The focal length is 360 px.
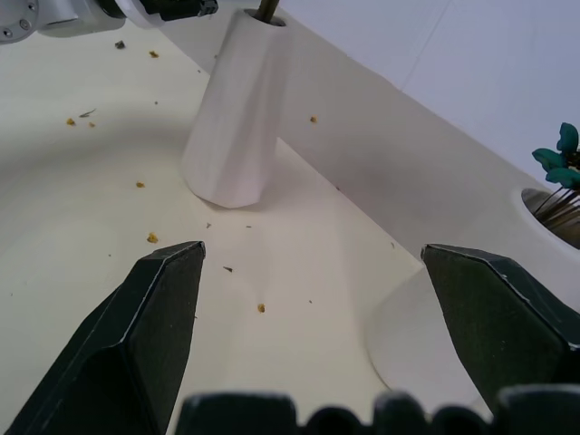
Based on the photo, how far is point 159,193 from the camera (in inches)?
11.81

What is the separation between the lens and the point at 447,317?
90 mm

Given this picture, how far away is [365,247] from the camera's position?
34.0 centimetres

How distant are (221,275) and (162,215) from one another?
0.233 feet

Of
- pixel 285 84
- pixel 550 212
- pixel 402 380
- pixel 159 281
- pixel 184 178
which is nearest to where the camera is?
pixel 159 281

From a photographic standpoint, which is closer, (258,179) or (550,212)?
(550,212)

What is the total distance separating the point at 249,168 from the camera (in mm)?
290

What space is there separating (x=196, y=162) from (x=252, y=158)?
0.048 m

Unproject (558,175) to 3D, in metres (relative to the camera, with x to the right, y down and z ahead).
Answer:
(0.125, -0.019, 0.163)

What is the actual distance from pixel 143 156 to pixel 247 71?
0.140 metres

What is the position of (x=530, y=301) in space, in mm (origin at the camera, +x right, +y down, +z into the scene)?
(45, 16, 65)

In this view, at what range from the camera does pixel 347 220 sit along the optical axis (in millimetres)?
361

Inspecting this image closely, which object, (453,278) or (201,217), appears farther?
(201,217)

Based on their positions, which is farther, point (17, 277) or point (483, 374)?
point (17, 277)

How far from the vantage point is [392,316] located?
0.229m

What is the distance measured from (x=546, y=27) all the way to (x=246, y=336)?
0.621 meters

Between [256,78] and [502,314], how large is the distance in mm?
219

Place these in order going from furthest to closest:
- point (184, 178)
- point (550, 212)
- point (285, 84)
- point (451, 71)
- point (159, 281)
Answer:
point (451, 71)
point (184, 178)
point (285, 84)
point (550, 212)
point (159, 281)

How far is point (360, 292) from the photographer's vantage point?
295 mm

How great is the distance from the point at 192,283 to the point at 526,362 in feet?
0.244

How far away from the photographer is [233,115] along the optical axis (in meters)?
0.261

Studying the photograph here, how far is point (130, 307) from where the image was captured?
0.063 m

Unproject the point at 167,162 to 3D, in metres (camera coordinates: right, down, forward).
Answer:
(-0.109, -0.050, 0.332)
